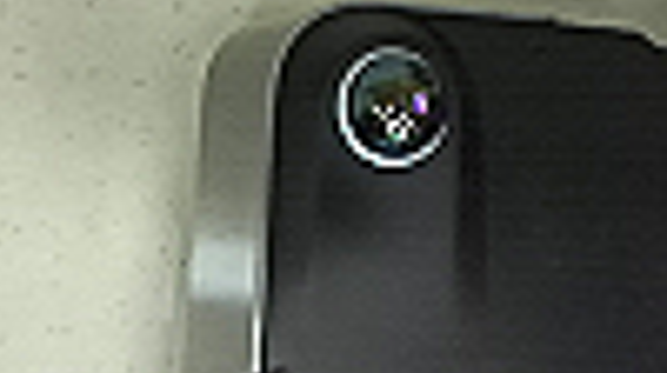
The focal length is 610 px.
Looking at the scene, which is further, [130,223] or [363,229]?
[130,223]

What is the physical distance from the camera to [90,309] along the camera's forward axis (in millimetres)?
521

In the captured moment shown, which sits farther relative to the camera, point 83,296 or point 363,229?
point 83,296

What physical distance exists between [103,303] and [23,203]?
0.338 ft

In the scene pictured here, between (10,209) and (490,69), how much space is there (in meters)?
0.406

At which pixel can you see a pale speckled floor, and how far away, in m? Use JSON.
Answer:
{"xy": [23, 76], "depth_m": 0.507}

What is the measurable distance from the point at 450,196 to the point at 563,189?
0.201ft

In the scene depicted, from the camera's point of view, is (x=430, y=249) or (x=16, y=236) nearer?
(x=430, y=249)

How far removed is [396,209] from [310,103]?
61 millimetres

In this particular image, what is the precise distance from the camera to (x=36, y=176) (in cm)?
51.1

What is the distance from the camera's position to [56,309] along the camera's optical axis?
0.516 m

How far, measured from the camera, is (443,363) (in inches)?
10.67

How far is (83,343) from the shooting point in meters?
0.520

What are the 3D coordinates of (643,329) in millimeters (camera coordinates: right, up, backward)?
(153, -71, -293)

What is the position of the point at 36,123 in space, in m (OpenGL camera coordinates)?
(-0.240, 0.053, -0.510)

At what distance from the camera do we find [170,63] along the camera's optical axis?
0.529 m

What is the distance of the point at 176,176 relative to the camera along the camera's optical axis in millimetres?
533

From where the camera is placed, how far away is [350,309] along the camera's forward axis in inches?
10.40
